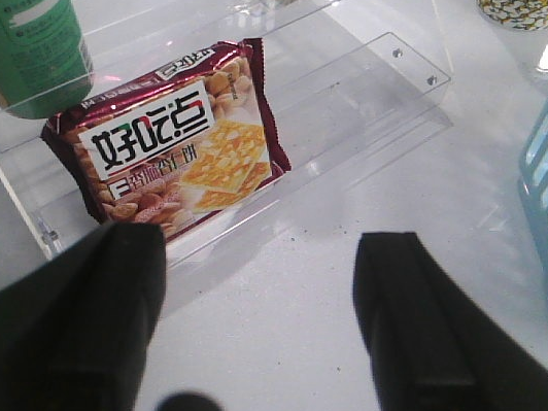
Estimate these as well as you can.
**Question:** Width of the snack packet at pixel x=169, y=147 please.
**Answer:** Just about 136 mm.

